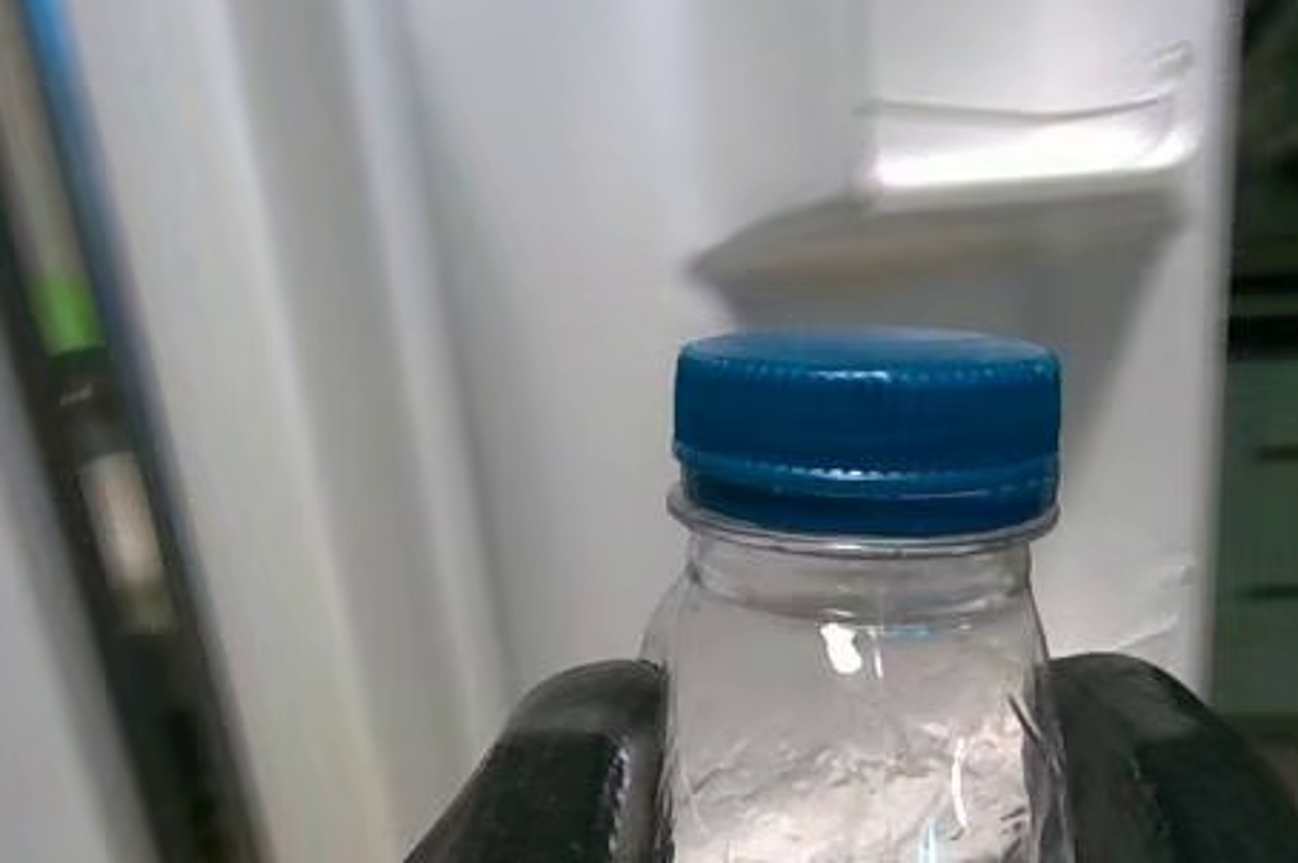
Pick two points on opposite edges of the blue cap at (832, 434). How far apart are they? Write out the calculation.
Real span ≈ 2.7 cm
Opposite edges: (673, 434), (1059, 434)
Apparent span = 1059 - 673 = 386 px
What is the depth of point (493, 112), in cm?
29.5
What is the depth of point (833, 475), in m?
0.07
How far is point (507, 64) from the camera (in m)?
0.29
